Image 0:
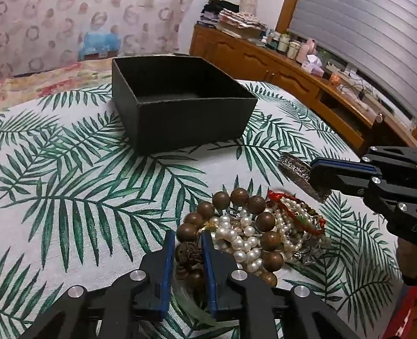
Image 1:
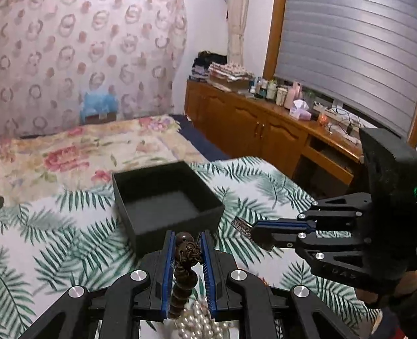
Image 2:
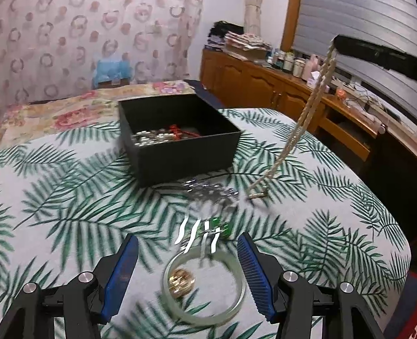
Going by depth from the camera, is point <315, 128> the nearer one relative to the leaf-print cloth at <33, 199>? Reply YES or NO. NO
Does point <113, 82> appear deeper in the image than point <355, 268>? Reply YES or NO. YES
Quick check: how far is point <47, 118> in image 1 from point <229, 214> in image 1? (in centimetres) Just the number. 202.1
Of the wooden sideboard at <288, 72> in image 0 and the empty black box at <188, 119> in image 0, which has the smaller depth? empty black box
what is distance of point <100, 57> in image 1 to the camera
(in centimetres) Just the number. 154.2
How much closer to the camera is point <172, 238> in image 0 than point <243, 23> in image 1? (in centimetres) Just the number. 165.7
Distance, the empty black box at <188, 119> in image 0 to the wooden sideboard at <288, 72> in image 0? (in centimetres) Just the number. 134.0
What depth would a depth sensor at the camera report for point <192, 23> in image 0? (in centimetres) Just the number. 180.5
